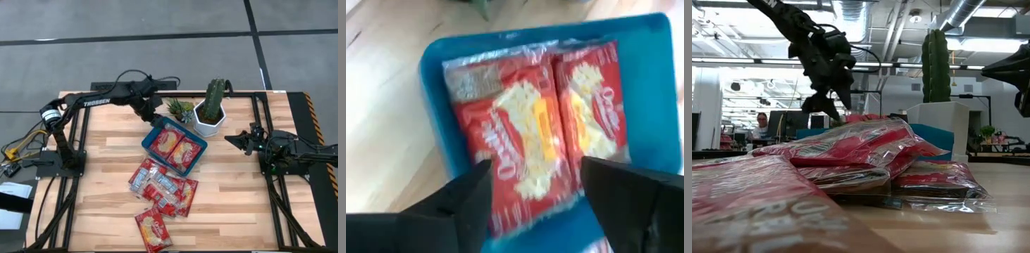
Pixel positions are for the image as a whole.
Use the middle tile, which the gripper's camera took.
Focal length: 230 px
Operator: gripper pushed 29 cm where it points... still short of the tray near 655,83? Write 1 for yes and 0 for no.
Robot: 0
Operator: If I wanted my jaws lined up with the tray near 655,83, how far would I slide sideways, in cm? Just the number. Positive means right.
Robot: 14.8
Operator: From what the wrist cam shows, up or down to be dead-on the tray near 655,83?
Robot: up
